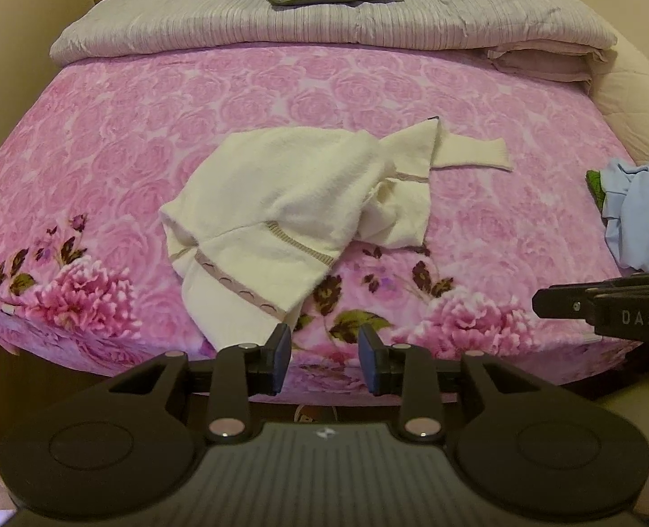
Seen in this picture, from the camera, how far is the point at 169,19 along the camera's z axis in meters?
0.71

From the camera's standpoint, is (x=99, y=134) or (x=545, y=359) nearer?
(x=545, y=359)

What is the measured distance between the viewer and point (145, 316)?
17.10 inches

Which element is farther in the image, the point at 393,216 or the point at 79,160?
the point at 79,160

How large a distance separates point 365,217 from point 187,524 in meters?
0.44

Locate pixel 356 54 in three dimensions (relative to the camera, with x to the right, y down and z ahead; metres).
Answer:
(0.084, -0.556, 0.766)

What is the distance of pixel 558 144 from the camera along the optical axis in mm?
652

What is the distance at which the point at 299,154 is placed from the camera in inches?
18.14

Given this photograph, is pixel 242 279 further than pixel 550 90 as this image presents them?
No

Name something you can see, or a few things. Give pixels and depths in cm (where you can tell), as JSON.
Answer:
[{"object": "crumpled cream knitted sweater", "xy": [296, 216], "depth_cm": 45.3}, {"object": "whole pale blue garment", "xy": [646, 216]}, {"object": "pink rose-patterned bed", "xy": [152, 113], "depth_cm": 65.1}]

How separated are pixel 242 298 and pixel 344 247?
161 millimetres

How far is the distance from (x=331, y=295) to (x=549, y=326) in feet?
1.18

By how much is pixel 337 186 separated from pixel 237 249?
15.8cm

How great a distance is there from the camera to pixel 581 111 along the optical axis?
73.4cm

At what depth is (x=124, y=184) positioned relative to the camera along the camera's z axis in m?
0.55

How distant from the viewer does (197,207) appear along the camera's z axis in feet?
1.48

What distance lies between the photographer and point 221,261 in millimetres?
428

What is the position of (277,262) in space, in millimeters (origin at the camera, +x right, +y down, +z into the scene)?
(-62, -1, 445)
